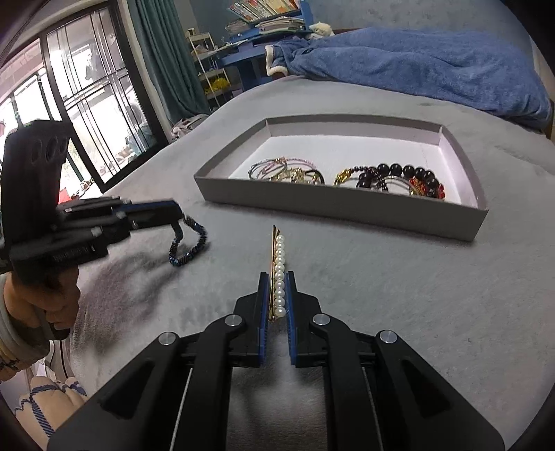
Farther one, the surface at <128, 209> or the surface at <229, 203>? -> surface at <229, 203>
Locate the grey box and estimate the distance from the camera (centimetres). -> <350, 208>, 16.4 cm
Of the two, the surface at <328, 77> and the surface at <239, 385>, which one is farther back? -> surface at <328, 77>
